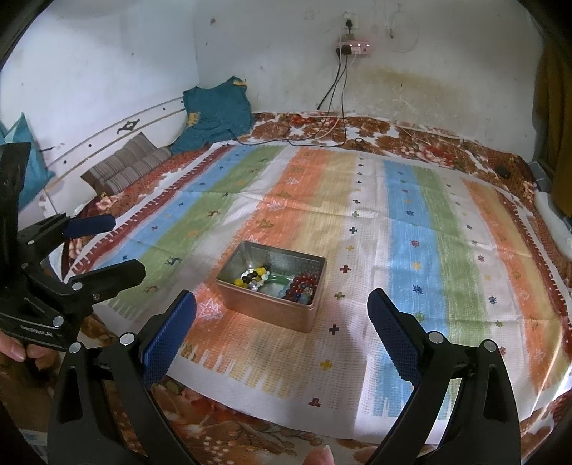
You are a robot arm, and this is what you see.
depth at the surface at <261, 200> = 54.7 cm.
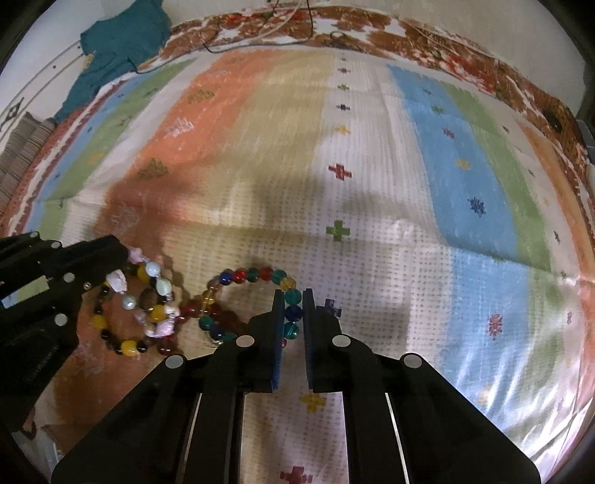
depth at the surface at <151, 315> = 13.2 cm.
